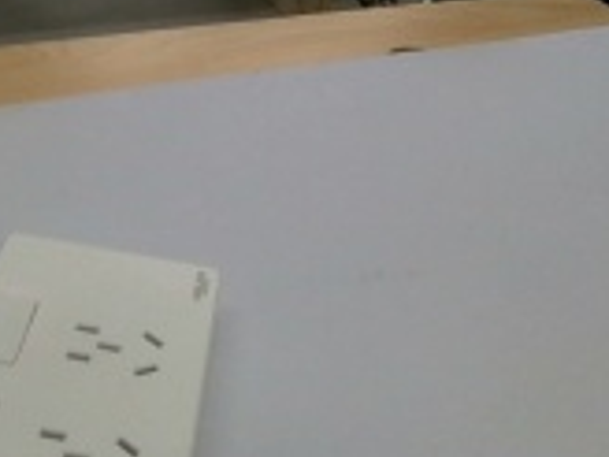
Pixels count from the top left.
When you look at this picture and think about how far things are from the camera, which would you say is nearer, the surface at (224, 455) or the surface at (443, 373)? The surface at (224, 455)
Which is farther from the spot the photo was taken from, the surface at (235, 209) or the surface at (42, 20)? The surface at (42, 20)
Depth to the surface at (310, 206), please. 0.395 m
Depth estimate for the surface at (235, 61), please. 0.527 m
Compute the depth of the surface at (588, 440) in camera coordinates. 0.322 m
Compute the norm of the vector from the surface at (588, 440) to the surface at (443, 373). 0.057 m
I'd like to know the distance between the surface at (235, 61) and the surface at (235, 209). 0.178 m
